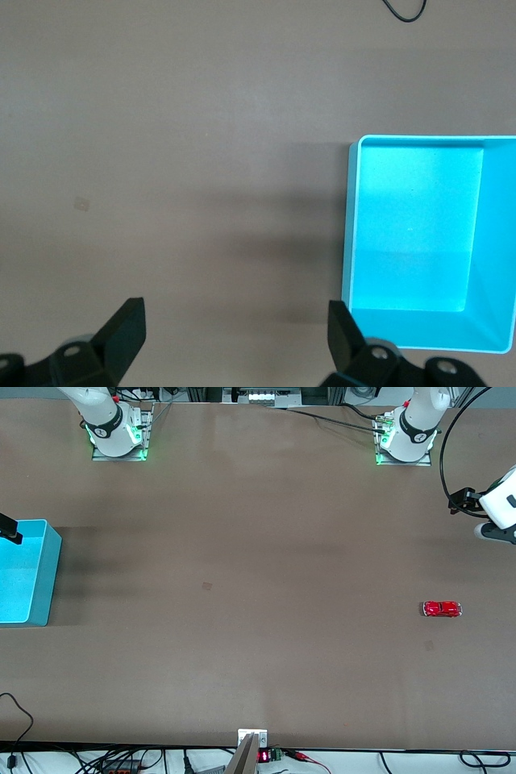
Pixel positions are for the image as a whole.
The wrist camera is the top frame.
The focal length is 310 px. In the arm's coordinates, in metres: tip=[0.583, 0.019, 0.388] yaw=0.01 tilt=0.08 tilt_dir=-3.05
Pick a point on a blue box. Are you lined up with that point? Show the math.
Blue box: pixel (351, 242)
Spot straight below the gripper: (269, 201)
Error right in the picture ≈ 0.130 m
Error up in the picture ≈ -0.053 m
Picture right, in the arm's axes = (cos(yaw), sin(yaw)) = (cos(0.01), sin(0.01)) = (1.000, 0.010)
Picture up, in the arm's axes = (-sin(yaw), cos(yaw)) = (-0.010, 1.000)
Move = error right * picture right + error up * picture up = 0.130 * (1.000, 0.010) + (-0.053) * (-0.010, 1.000) = (0.131, -0.052) m
New position = tip + move = (0.583, 0.019) + (0.131, -0.052) = (0.714, -0.033) m
Length of the move = sqrt(0.131^2 + (-0.052)^2) = 0.141 m
Lined up (within 0.02 m)? 0.141 >= 0.02, so no
